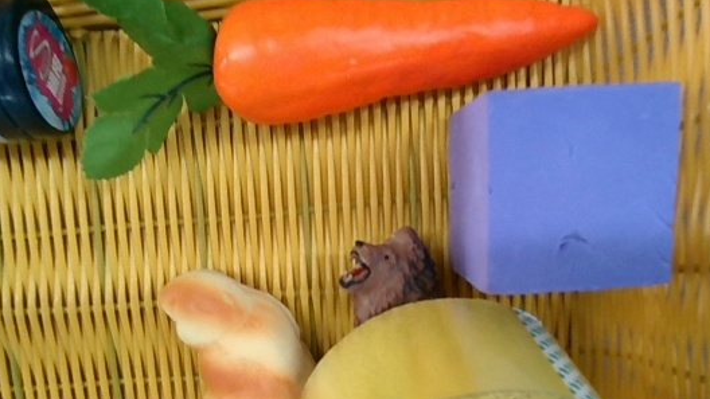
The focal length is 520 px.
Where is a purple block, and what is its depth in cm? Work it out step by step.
Position in the image: (564, 172)
Edge pixels: (561, 88), (570, 290)
Span in the image = √((570 − 561)² + (290 − 88)²) = 202 px
Physical span ≈ 6.1 cm
Distance = focal length × physical span ÷ span in the image = 520 × 6.1 ÷ 202 = 15.7 cm
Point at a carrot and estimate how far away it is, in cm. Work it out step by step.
Position in the image: (297, 58)
Edge pixels: (214, 59), (541, 59)
Span in the image = 541 − 214 = 327 px
Physical span ≈ 12.0 cm
Distance = focal length × physical span ÷ span in the image = 520 × 12.0 ÷ 327 = 19.1 cm
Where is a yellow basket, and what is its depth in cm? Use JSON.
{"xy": [59, 367], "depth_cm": 22.9}
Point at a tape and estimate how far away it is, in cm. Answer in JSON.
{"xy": [444, 371], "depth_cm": 15.3}
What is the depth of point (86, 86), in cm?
20.8
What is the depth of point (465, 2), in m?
0.186
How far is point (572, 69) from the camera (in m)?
0.207
